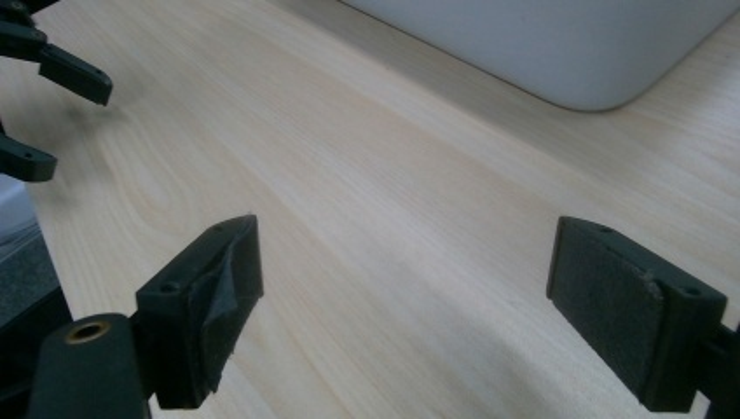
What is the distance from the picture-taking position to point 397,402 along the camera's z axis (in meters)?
0.14

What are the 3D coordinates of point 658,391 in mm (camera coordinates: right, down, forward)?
(51, 32, 67)

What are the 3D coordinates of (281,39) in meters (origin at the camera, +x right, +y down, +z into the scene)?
(-0.066, -0.128, 0.284)

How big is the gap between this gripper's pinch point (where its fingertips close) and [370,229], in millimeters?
65

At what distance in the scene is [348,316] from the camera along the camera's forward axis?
0.511ft

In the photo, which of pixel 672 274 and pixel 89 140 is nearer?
pixel 672 274

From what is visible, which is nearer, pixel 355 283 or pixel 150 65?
pixel 355 283

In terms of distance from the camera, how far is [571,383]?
0.13 m

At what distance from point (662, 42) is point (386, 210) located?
132 millimetres

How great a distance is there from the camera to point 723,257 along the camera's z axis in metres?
0.14

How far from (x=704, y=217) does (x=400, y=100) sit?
0.15 metres

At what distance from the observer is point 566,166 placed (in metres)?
0.17

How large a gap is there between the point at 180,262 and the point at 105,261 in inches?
6.47

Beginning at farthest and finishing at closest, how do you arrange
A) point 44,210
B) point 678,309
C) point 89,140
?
1. point 89,140
2. point 44,210
3. point 678,309

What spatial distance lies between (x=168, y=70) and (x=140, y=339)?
0.943ft

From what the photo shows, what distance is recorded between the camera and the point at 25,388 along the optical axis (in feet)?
0.81

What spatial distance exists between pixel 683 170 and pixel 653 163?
0.036ft

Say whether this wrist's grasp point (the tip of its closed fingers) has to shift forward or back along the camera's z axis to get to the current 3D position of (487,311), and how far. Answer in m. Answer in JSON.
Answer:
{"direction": "forward", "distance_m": 0.033}

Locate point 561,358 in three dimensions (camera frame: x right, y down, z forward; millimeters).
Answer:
(67, 52, 132)

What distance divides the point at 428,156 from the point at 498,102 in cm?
5.1

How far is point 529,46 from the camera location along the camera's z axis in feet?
0.58

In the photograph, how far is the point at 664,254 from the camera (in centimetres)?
14.5

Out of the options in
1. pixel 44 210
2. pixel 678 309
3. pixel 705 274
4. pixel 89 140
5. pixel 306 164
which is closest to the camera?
pixel 678 309

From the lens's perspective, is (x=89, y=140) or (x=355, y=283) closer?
(x=355, y=283)

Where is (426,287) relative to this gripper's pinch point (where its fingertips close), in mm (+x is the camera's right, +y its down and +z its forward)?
(15, 25, 44)

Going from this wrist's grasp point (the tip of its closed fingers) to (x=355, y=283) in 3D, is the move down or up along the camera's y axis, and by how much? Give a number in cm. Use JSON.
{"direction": "down", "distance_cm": 2.5}

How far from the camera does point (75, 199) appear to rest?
0.23 metres
